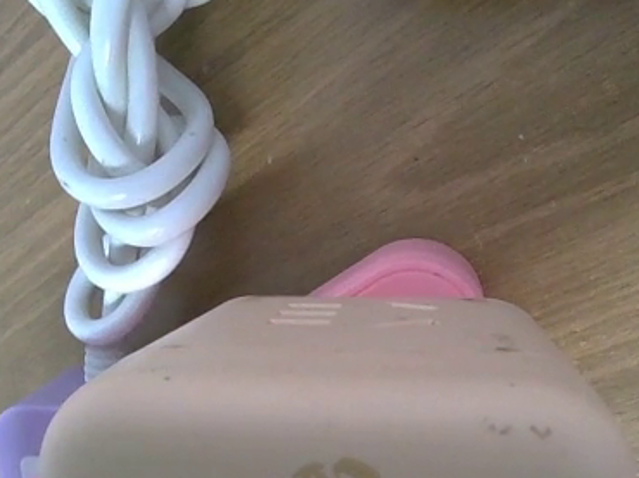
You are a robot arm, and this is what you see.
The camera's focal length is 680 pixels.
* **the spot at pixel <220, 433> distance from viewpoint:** 6.4cm.
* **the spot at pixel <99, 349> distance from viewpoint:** 17.9cm.
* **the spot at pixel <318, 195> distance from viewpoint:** 17.0cm.
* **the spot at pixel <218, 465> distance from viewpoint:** 6.4cm.
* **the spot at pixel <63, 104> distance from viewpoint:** 16.3cm.
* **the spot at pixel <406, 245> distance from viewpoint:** 15.3cm.
